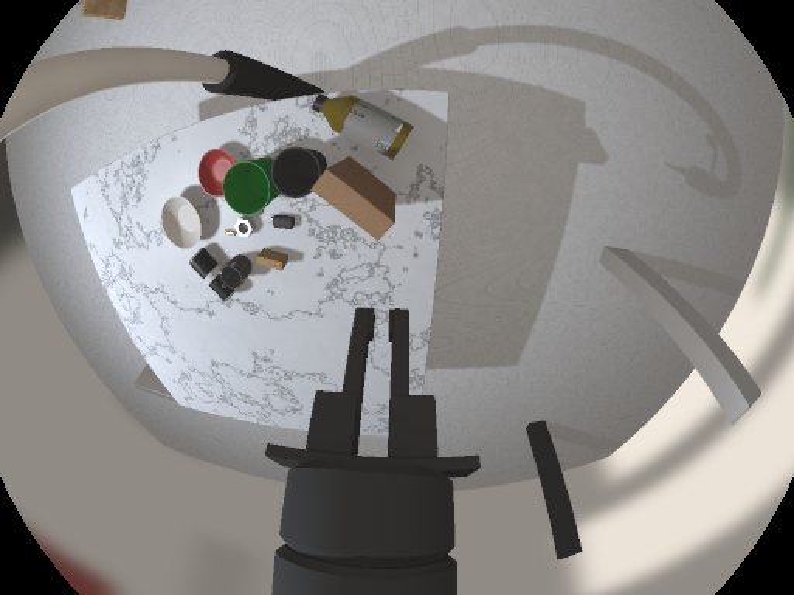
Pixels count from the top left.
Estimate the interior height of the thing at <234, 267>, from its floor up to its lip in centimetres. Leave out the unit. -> 5.2
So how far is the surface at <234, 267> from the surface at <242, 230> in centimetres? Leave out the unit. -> 8.0
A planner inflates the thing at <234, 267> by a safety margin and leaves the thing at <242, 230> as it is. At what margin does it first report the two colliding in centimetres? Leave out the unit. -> 5.5
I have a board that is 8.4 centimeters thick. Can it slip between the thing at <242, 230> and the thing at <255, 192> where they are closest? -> No.
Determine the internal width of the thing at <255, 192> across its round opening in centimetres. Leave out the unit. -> 9.0
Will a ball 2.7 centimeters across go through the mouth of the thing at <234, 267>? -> Yes.
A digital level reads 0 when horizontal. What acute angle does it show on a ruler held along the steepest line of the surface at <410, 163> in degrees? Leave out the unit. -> 0
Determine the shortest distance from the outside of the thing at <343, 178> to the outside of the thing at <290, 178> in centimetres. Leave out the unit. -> 1.0
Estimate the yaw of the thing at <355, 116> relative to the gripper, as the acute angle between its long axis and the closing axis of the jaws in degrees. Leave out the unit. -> 29
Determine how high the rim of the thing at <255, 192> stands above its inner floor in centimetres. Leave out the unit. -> 7.9
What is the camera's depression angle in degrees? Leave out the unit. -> 55
